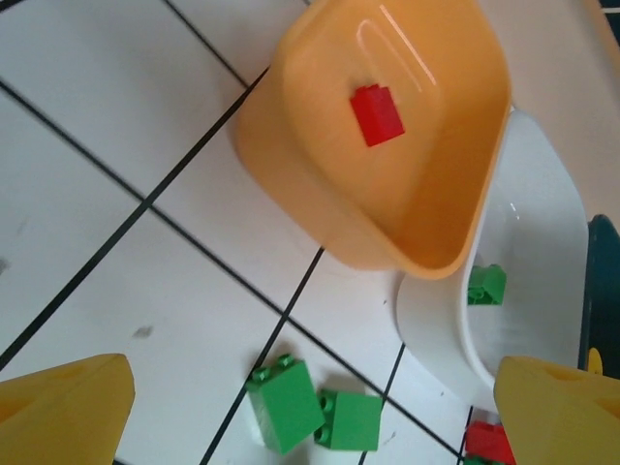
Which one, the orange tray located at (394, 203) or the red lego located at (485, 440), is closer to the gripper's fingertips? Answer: The orange tray
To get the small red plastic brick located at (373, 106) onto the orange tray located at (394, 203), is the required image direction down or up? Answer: Down
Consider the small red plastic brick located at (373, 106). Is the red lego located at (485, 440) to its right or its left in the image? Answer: Right
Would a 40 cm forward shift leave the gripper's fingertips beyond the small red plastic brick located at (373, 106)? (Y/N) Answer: Y
